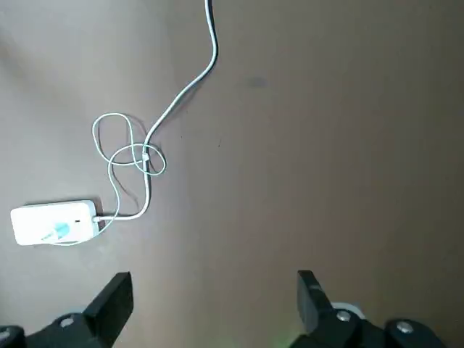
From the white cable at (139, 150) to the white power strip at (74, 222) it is 220 mm.
